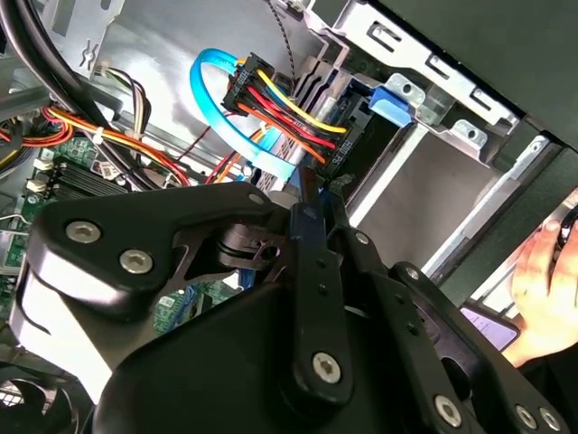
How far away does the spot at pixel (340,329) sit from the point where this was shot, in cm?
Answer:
7.4 cm.
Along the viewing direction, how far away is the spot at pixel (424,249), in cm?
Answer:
20.6 cm.
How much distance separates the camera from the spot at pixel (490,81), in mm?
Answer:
126 mm.
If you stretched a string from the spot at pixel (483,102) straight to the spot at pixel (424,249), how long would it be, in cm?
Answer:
9.5 cm.
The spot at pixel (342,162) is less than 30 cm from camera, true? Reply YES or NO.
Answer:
YES.
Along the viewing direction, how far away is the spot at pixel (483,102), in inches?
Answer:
5.2 in.
